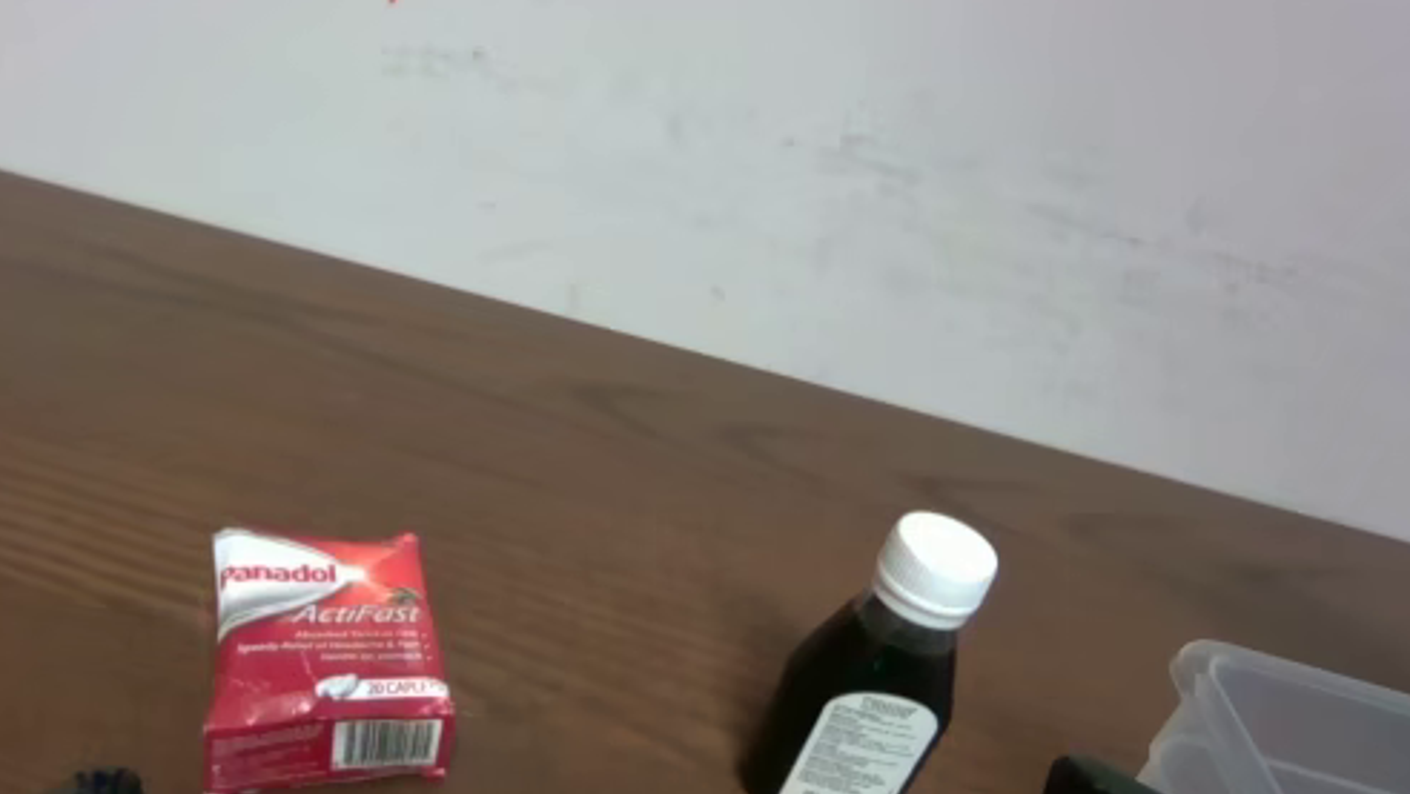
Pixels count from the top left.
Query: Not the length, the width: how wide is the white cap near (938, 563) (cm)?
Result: Close to 3.0 cm.
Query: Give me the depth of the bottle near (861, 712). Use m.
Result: Roughly 0.276 m from the viewpoint.
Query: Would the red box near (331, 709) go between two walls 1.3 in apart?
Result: no
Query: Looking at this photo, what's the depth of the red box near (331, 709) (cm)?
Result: Approximately 26.5 cm.
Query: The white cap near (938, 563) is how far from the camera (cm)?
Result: Looks like 25.5 cm.
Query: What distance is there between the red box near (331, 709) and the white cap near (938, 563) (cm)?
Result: That's roughly 17.5 cm.
